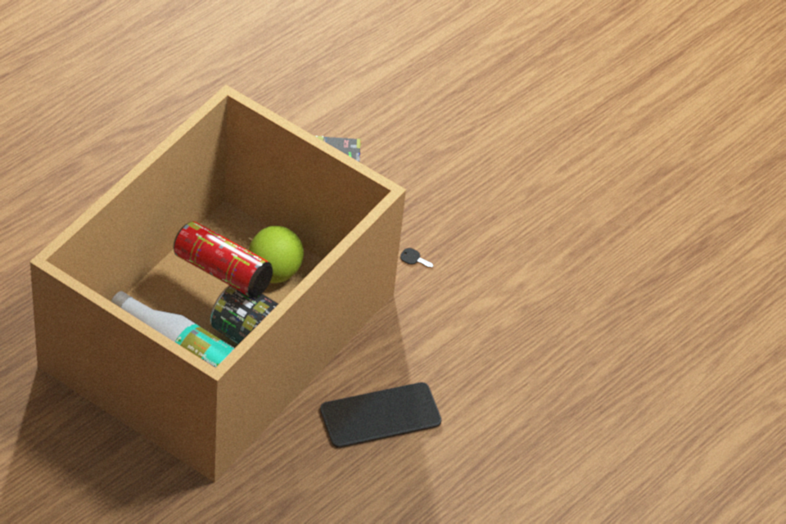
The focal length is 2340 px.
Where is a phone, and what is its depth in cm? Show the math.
Location: (380, 414)
Edge pixels: (326, 426), (434, 403)
Apparent size = √((434 - 326)² + (426 - 403)²) = 110 px
Physical size ≈ 15.1 cm
Distance from the camera = focal length · physical size / apparent size = 2340 · 15.1 / 110 = 321.2 cm
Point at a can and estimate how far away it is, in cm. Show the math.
Location: (223, 259)
Edge pixels: (176, 234), (268, 284)
Apparent size = √((268 - 176)² + (284 - 234)²) = 105 px
Physical size ≈ 14.2 cm
Distance from the camera = focal length · physical size / apparent size = 2340 · 14.2 / 105 = 316.5 cm
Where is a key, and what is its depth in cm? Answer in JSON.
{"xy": [413, 257], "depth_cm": 328.2}
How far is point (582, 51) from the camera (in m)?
3.574
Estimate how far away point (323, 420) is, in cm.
309.2
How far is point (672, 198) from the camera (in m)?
3.394
